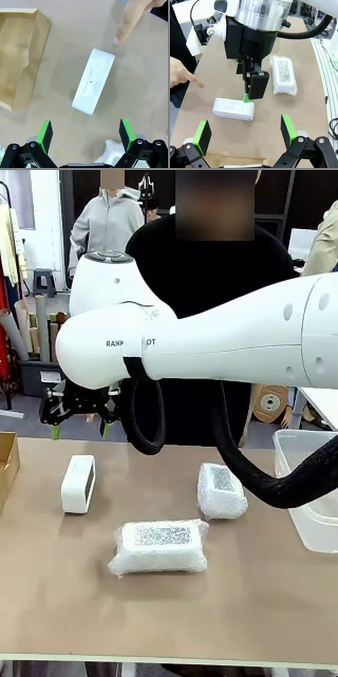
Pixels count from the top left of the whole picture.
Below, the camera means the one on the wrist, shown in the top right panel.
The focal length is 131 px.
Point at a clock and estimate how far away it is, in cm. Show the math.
Location: (234, 109)
Endpoints: (213, 106), (254, 111)
Span in the image = sqrt((254 - 213)^2 + (111 - 106)^2) = 41 px
Physical span: about 13.3 cm
Depth = focal length * physical span / span in the image = 131 * 13.3 / 41 = 42.5 cm
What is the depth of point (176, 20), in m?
0.531
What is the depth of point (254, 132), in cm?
43.1
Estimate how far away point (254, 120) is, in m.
0.456
